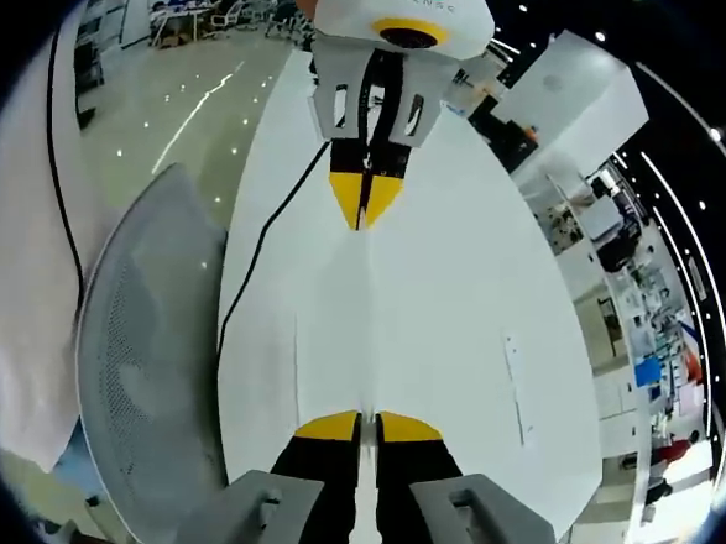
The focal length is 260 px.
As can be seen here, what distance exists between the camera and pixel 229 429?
256 mm

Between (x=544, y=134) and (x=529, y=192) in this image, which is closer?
(x=544, y=134)

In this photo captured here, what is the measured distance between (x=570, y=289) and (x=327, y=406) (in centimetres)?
254.8

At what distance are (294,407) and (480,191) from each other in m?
0.91

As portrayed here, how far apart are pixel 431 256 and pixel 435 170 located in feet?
1.28

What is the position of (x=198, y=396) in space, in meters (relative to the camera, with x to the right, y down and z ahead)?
(-0.212, 0.155, 0.258)

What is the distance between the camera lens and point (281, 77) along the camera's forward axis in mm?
774

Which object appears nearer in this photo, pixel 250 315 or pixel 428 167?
pixel 250 315

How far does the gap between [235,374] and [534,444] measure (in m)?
0.66

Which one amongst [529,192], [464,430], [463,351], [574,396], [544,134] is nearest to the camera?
[464,430]

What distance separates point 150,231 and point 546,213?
3.67 metres

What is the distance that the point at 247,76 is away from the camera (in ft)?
8.97

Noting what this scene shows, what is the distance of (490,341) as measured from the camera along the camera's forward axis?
0.51 meters

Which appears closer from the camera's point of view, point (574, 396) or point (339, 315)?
point (339, 315)

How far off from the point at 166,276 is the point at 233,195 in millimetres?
1717

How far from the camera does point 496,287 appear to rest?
61.7cm

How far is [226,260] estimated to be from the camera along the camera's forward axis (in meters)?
0.37

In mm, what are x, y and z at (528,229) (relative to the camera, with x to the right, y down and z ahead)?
(688, -187, 924)

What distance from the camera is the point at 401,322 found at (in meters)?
0.44

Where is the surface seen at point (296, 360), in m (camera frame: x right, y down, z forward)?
(-0.094, 0.123, 0.342)

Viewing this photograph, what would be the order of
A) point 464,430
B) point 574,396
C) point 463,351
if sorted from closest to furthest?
1. point 464,430
2. point 463,351
3. point 574,396

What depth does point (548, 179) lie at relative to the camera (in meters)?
2.24

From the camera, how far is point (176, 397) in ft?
0.72
